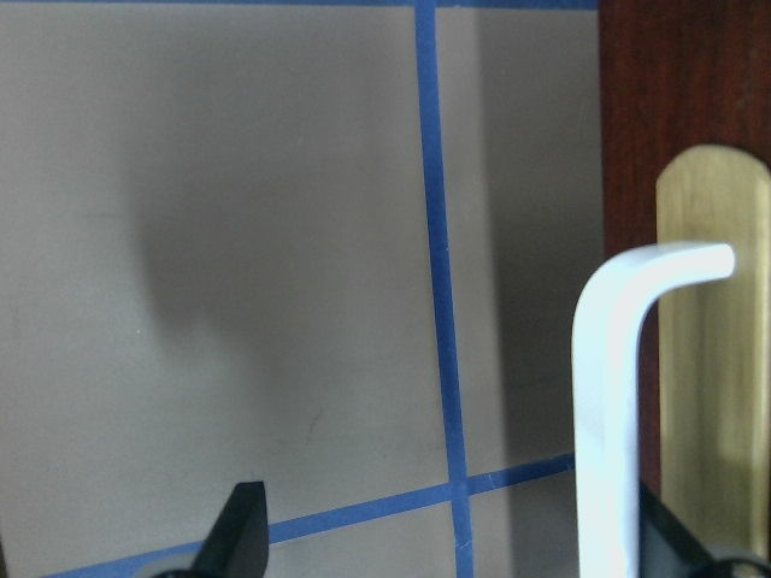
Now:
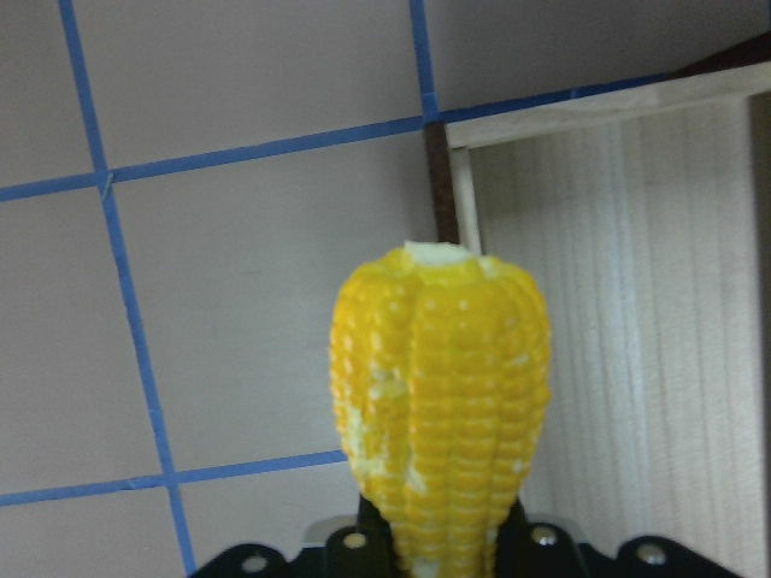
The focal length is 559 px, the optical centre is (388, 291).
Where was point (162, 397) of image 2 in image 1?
out of view
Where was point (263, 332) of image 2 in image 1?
[108, 327]
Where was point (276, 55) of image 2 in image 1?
out of view
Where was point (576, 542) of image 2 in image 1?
on the gripper
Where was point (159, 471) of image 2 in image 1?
out of view
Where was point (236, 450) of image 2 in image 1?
[42, 548]
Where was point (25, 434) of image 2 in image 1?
out of view
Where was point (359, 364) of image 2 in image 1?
out of view
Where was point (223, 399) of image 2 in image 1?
[18, 453]
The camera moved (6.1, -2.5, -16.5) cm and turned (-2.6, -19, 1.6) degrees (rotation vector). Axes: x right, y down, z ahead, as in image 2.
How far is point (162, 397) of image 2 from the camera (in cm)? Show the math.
Match in image 1: out of view, so can't triangulate
Estimated depth ~ 43.5 cm
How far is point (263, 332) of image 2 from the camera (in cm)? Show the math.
Match in image 1: (108, 327)
Lens distortion: small
Without the rotation = (108, 327) rotated by (2.6, 19, -1.6) degrees = (314, 304)
Parallax in x = 314 - 263 = 51 px
Pixels from centre = 314 - 388 = -74 px
Depth = (focal length * move right - pixels from centre * move ahead) / parallax = (559 * 6.1 - (-74) * (-16.5)) / 51 = (3409.9 - 1221) / 51 = 2188.9 / 51 = 42.9 cm
